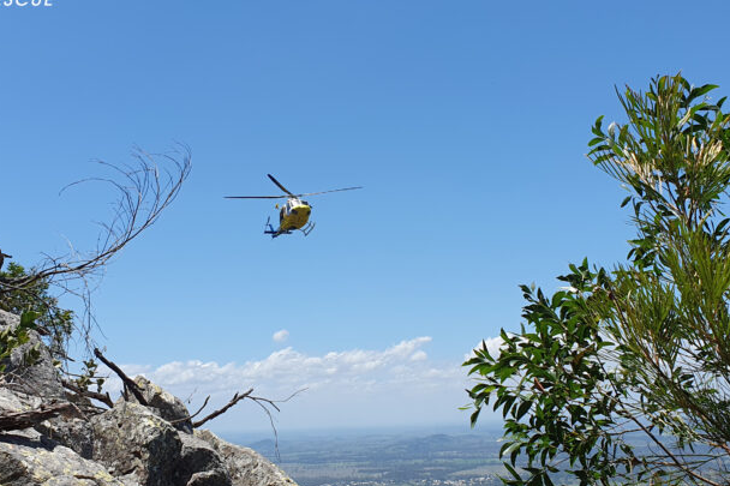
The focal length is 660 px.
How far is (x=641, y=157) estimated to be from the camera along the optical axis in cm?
493

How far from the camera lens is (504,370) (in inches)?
229

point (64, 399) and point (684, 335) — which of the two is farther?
point (64, 399)

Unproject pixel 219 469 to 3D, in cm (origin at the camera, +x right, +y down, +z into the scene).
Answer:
(-226, 352, 1025)

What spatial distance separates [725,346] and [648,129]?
1.74 metres

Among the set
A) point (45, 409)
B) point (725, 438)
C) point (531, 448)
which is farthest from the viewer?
point (45, 409)

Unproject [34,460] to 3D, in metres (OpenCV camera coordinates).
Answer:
(-3.38, 2.22, 6.75)

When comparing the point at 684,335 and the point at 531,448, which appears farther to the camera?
the point at 531,448

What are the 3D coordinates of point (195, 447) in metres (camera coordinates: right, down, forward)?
(-2.64, 3.17, 10.27)

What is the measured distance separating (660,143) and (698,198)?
478 millimetres

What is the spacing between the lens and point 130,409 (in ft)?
32.0

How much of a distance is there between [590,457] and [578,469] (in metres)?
0.21

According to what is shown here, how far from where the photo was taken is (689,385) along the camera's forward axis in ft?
14.3

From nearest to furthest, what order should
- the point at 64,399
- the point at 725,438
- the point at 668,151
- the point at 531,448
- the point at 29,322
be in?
the point at 725,438 < the point at 668,151 < the point at 531,448 < the point at 29,322 < the point at 64,399

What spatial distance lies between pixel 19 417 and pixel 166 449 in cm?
309

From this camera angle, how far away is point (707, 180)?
15.5 ft

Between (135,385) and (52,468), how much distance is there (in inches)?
205

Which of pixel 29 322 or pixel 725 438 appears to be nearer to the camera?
pixel 725 438

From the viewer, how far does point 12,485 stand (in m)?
6.39

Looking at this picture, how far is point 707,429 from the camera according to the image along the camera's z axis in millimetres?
4094

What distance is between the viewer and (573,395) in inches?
213

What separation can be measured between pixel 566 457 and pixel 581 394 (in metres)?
0.77

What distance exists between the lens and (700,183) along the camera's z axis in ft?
15.5
